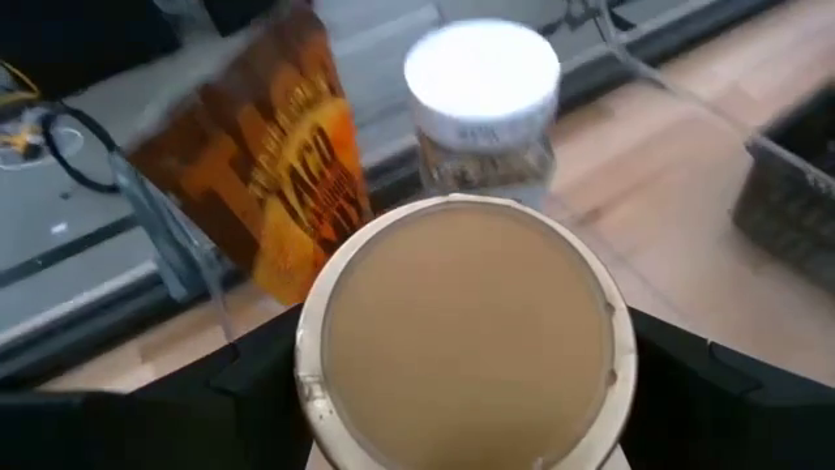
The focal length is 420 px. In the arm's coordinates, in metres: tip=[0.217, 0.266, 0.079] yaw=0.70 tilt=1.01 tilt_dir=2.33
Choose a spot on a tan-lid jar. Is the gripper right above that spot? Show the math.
Tan-lid jar: pixel (457, 328)
Where the gripper would land: (460, 312)
Offset right in the image: about 0.000 m
Offset up in the image: about -0.019 m
Image right, in the arm's axes = (cos(yaw), sin(yaw)) = (cos(0.70), sin(0.70)) = (0.765, 0.644)
Image up, in the arm's axes = (-sin(yaw), cos(yaw)) = (-0.644, 0.765)
Move = offset right * image right + offset up * image up = 0.000 * (0.765, 0.644) + (-0.019) * (-0.644, 0.765) = (0.012, -0.015) m
Target = tip + move = (0.217, 0.266) + (0.012, -0.015) = (0.229, 0.251) m
Length of the move = sqrt(0.012^2 + (-0.015)^2) = 0.019 m
Lined up (within 0.02 m)? 0.019 < 0.02, so yes
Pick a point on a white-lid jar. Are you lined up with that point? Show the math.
White-lid jar: pixel (483, 97)
Where the gripper would land: (460, 312)
Offset right in the image: about 0.010 m
Offset up in the image: about 0.049 m
Image right, in the arm's axes = (cos(yaw), sin(yaw)) = (cos(0.70), sin(0.70)) = (0.765, 0.644)
Image up, in the arm's axes = (-sin(yaw), cos(yaw)) = (-0.644, 0.765)
Move = offset right * image right + offset up * image up = 0.010 * (0.765, 0.644) + 0.049 * (-0.644, 0.765) = (-0.024, 0.044) m
Target = tip + move = (0.217, 0.266) + (-0.024, 0.044) = (0.193, 0.310) m
Length of the move = sqrt((-0.024)^2 + 0.044^2) = 0.050 m
Lined up (within 0.02 m)? 0.050 >= 0.02, so no
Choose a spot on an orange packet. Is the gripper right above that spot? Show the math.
Orange packet: pixel (281, 171)
Where the gripper would land: (460, 312)
Offset right in the image: about -0.052 m
Offset up in the image: about 0.044 m
Image right, in the arm's axes = (cos(yaw), sin(yaw)) = (cos(0.70), sin(0.70)) = (0.765, 0.644)
Image up, in the arm's axes = (-sin(yaw), cos(yaw)) = (-0.644, 0.765)
Move = offset right * image right + offset up * image up = -0.052 * (0.765, 0.644) + 0.044 * (-0.644, 0.765) = (-0.068, 0.000) m
Target = tip + move = (0.217, 0.266) + (-0.068, 0.000) = (0.149, 0.266) m
Length of the move = sqrt((-0.068)^2 + 0.000^2) = 0.068 m
Lined up (within 0.02 m)? 0.068 >= 0.02, so no
